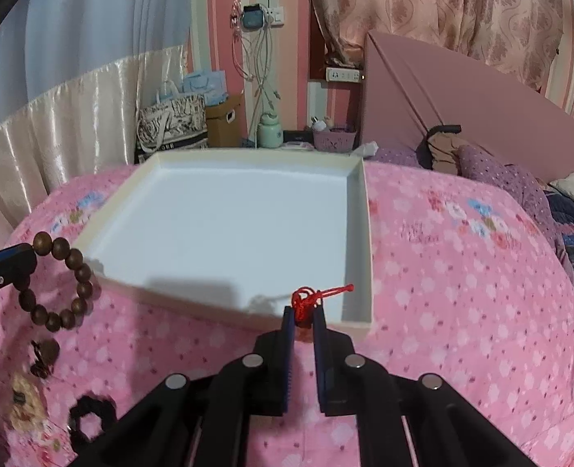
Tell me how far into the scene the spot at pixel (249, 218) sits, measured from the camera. 28.9 cm
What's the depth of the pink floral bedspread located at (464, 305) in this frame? 18.6 cm
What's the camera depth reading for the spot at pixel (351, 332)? 16.5 cm
